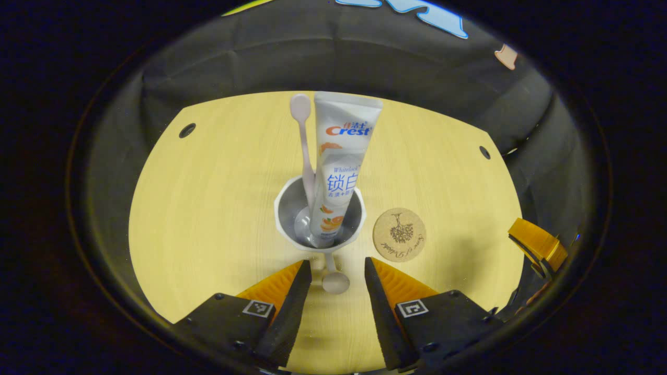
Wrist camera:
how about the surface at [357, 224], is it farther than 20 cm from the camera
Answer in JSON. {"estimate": false}
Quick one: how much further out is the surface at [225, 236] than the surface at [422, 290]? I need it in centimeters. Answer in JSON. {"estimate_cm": 11.9}
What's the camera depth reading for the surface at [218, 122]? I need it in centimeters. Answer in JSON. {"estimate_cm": 29.7}
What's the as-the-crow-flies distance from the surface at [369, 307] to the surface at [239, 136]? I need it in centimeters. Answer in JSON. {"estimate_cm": 40.7}
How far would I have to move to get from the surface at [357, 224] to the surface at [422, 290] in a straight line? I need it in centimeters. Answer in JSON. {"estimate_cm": 8.4}
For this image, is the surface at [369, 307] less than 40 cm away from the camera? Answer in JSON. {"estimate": true}
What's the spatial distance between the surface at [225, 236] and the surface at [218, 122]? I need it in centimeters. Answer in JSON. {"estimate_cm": 30.2}
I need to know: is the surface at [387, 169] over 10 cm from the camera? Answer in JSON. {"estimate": true}
